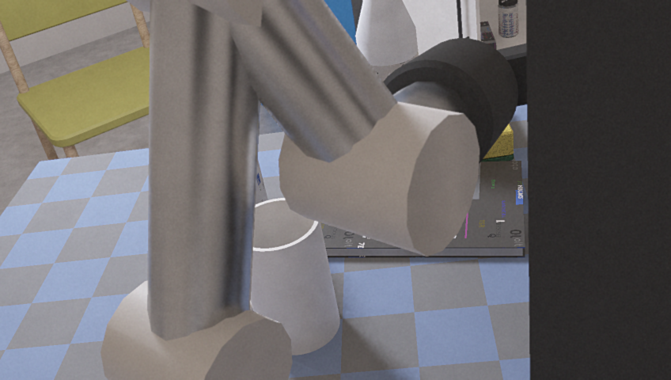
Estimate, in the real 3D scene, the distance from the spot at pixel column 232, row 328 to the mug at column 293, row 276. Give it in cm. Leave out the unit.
22.3

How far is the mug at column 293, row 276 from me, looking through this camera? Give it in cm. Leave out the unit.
51.9

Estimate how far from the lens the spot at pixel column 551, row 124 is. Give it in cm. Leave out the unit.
24.0

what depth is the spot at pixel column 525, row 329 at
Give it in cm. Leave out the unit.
54.6

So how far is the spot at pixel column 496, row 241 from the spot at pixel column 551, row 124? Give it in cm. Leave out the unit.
39.1

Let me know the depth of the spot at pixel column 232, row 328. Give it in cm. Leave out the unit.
29.7

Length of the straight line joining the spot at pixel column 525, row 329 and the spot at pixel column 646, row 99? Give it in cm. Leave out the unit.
36.0

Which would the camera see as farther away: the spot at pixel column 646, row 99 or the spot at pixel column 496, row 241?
spot at pixel column 496, row 241

